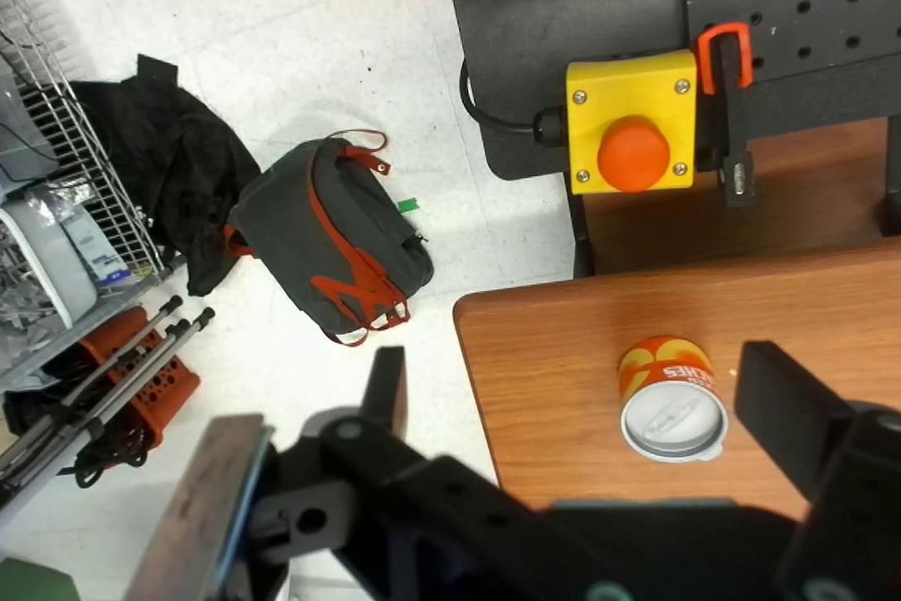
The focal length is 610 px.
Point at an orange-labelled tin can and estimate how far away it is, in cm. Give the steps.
Location: (674, 416)
Endpoints: (670, 337), (676, 462)
Span in pixels = √((676 − 670)² + (462 − 337)²) = 125 px
Real span ≈ 8.6 cm
Depth = focal length × real span / span in pixels = 610 × 8.6 / 125 = 42.0 cm
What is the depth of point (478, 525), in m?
0.083
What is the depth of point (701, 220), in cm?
70.1
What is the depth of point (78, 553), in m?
2.306
